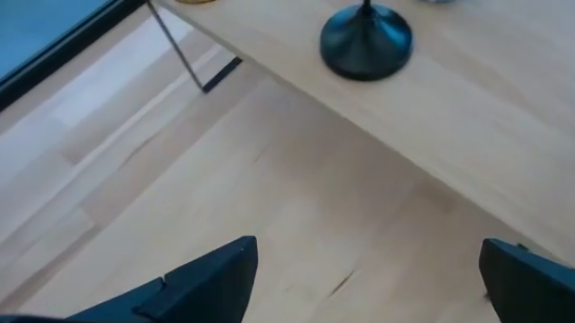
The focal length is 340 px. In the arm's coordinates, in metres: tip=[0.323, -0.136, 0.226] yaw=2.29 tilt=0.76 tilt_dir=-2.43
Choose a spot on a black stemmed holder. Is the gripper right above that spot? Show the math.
Black stemmed holder: pixel (367, 33)
Going straight down, the gripper lands at: (347, 311)
Error right in the picture: about 0.012 m
Error up in the picture: about 0.167 m
Picture right, in the arm's axes = (cos(yaw), sin(yaw)) = (cos(2.29), sin(2.29)) = (-0.659, 0.752)
Picture up, in the arm's axes = (-sin(yaw), cos(yaw)) = (-0.752, -0.659)
Move = error right * picture right + error up * picture up = 0.012 * (-0.659, 0.752) + 0.167 * (-0.752, -0.659) = (-0.133, -0.101) m
Goal = tip + move = (0.323, -0.136) + (-0.133, -0.101) = (0.190, -0.237) m
Distance to move = sqrt((-0.133)^2 + (-0.101)^2) = 0.167 m
Lined up (within 0.02 m)? 0.167 >= 0.02, so no
